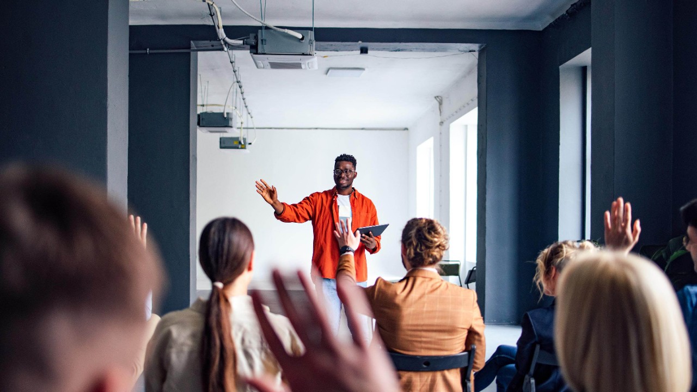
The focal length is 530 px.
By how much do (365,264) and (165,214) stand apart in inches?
104

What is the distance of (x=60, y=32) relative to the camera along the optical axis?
8.97 feet

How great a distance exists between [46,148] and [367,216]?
1.97 meters

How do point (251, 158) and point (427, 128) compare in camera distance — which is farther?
point (251, 158)

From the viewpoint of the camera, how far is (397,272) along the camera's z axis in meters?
12.0

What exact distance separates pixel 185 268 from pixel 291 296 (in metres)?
5.07

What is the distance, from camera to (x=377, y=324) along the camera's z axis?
1971mm

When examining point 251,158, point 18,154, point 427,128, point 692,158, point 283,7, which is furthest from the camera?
point 251,158

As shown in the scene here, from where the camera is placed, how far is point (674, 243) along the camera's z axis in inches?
115

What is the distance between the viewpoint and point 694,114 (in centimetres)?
319

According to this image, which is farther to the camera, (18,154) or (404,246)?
(18,154)

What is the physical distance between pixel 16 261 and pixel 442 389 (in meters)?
1.89

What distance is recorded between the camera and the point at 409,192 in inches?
466

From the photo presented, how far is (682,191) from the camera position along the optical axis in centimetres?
326

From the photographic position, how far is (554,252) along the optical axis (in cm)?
216

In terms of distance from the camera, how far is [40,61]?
2734 millimetres

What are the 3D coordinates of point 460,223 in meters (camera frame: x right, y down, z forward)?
(1.73, 0.43, 8.23)

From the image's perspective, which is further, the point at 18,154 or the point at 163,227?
the point at 163,227

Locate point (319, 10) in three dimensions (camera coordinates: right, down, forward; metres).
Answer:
(-0.27, -1.74, 4.98)

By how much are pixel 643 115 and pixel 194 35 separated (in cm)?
404

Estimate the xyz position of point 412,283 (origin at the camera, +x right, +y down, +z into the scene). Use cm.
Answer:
(24, 33, 198)

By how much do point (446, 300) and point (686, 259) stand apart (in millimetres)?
1831

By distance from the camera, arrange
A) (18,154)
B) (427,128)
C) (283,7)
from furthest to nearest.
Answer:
(427,128) → (283,7) → (18,154)
